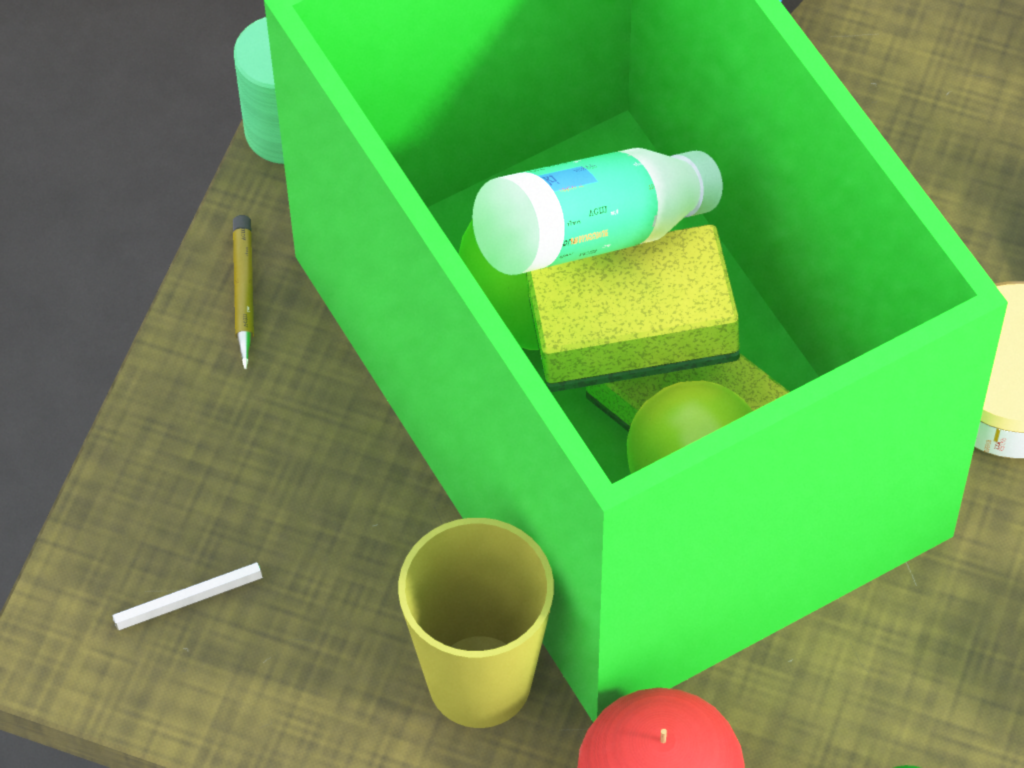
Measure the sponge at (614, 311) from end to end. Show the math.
True size: about 9.3 cm
Opposite edges: (535, 326), (731, 291)
Size in the image = sqrt((731 - 535)^2 + (326 - 291)^2) = 199 px
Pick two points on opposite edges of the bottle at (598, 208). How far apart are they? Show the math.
True size: about 4.4 cm
Opposite edges: (586, 158), (608, 251)
Size in the image = sqrt((608 - 586)^2 + (251 - 158)^2) = 96 px
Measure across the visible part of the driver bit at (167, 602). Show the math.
True size: about 7.4 cm
Opposite edges: (114, 622), (260, 569)
Size in the image = sqrt((260 - 114)^2 + (622 - 569)^2) = 155 px
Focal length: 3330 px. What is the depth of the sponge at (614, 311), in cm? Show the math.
Depth = focal length * true size / size in the image = 3330 * 9.3 / 199 = 155.6 cm
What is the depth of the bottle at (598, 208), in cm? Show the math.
Depth = focal length * true size / size in the image = 3330 * 4.4 / 96 = 152.6 cm
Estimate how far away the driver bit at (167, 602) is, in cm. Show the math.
Depth = focal length * true size / size in the image = 3330 * 7.4 / 155 = 159.0 cm
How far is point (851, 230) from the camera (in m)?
1.521
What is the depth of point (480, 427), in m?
1.500
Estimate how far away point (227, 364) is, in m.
1.662
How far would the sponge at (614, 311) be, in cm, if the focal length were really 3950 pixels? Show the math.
Depth = focal length * true size / size in the image = 3950 * 9.3 / 199 = 184.6 cm
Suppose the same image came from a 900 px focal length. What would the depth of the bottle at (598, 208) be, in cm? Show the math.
Depth = focal length * true size / size in the image = 900 * 4.4 / 96 = 41.3 cm
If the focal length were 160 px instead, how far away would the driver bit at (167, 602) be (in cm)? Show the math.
Depth = focal length * true size / size in the image = 160 * 7.4 / 155 = 7.6 cm
